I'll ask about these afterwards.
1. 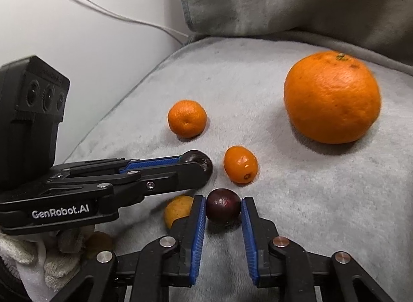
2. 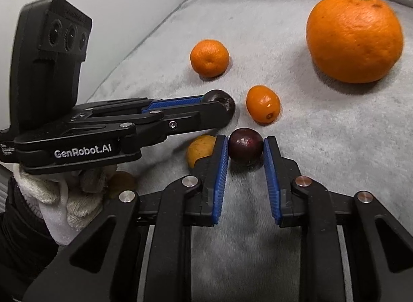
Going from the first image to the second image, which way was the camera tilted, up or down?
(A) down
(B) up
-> A
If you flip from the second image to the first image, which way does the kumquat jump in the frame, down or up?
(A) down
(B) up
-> A
